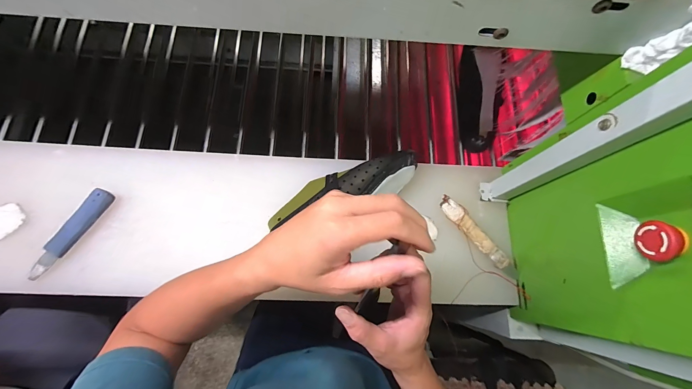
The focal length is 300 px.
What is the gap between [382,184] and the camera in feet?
1.479

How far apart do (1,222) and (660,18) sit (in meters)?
0.871

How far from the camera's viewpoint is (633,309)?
1.005 ft

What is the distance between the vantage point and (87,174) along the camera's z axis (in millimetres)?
478

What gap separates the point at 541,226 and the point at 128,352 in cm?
56.1

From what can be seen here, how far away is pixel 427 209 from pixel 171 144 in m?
0.500

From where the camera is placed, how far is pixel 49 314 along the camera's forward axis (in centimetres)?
59.7

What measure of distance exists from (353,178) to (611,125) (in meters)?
0.299

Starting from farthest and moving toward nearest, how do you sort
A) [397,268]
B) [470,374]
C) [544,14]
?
[470,374] → [544,14] → [397,268]

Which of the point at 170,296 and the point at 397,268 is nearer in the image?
the point at 397,268

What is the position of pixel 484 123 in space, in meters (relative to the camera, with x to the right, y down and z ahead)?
(0.273, -0.139, 0.584)

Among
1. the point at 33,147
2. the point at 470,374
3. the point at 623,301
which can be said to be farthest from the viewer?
the point at 470,374

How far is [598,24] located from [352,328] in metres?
0.381

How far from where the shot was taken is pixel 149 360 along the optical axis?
0.309 meters

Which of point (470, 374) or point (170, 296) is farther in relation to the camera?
point (470, 374)

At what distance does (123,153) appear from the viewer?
0.521 meters

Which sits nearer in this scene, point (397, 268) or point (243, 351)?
point (397, 268)

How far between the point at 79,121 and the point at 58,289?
33.3 centimetres

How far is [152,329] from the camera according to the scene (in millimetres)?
343

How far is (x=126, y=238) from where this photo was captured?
1.544 feet

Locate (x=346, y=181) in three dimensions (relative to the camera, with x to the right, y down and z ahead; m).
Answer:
(0.001, -0.019, 0.446)

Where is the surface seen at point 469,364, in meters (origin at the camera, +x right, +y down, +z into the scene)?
(0.296, 0.409, 0.713)

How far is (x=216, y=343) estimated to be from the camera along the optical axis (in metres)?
1.080
